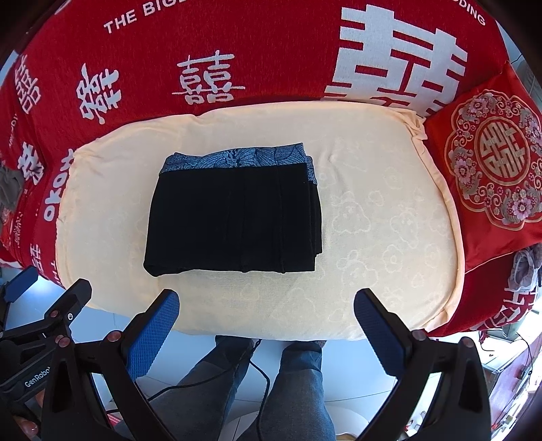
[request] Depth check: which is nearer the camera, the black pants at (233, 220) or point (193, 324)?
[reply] the black pants at (233, 220)
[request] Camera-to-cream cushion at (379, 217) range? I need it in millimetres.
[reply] 341 millimetres
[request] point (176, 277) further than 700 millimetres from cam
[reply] no
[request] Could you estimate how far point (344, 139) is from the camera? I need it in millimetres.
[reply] 387 millimetres
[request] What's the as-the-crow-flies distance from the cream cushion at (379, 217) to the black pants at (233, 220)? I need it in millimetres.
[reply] 258 millimetres
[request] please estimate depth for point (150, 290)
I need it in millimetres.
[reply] 381 millimetres
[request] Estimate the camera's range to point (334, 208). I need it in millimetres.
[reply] 352 millimetres
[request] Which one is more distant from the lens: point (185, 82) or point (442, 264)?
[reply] point (185, 82)
